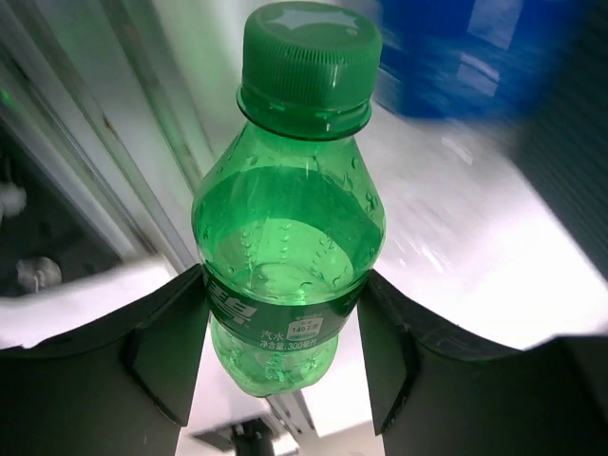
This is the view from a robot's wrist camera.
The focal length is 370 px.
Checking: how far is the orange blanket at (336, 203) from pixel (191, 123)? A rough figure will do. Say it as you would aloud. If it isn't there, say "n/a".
n/a

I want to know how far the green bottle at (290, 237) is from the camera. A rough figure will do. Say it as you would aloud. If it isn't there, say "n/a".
Ten centimetres.

